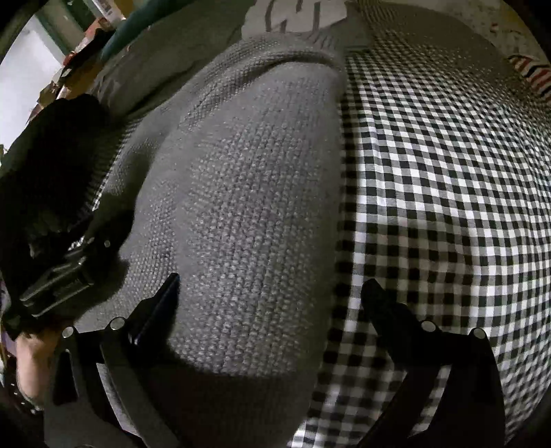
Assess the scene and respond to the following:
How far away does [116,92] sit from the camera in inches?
11.90

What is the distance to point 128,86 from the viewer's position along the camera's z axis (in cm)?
29.3

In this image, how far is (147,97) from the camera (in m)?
0.304

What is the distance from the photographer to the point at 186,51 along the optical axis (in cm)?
25.1

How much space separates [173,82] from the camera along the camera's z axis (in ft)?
0.928

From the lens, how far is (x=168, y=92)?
282 millimetres

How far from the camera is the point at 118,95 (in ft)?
0.995

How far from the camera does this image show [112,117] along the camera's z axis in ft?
1.081

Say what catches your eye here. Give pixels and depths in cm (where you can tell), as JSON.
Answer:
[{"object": "black-and-white checked sheet", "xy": [448, 172]}, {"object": "grey knitted sweater", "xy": [248, 193]}, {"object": "plain grey cloth", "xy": [165, 58], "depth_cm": 26.3}, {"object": "striped fabric", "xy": [296, 13]}]

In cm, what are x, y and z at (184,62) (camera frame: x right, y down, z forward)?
(-15.7, -27.5, 26.1)
